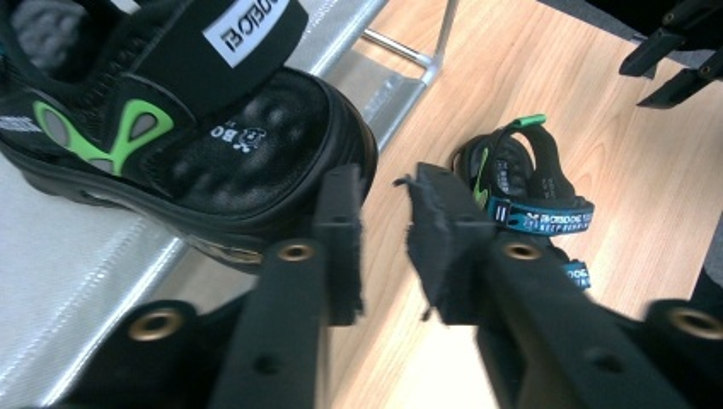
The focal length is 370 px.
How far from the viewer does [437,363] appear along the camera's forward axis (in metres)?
0.302

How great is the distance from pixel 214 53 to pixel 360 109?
0.283 m

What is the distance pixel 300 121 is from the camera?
0.419 feet

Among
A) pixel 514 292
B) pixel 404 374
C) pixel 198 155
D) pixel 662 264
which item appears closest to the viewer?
pixel 514 292

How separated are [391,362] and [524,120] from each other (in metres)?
0.215

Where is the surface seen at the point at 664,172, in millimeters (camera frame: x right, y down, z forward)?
(294, -31, 356)

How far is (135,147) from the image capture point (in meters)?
0.120

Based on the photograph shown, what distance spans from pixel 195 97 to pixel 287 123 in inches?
1.16

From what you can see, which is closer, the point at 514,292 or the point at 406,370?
the point at 514,292

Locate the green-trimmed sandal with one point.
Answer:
(171, 137)

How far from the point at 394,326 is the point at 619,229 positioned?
226 mm

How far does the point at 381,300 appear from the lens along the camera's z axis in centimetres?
32.0

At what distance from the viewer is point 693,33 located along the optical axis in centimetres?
27.9

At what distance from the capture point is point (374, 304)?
31.9 cm

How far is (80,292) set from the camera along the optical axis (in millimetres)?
141

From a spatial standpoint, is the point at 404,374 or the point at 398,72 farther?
the point at 398,72

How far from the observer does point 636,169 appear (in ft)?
1.175

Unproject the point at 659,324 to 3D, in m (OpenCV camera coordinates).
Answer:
(0.048, 0.019, 0.059)
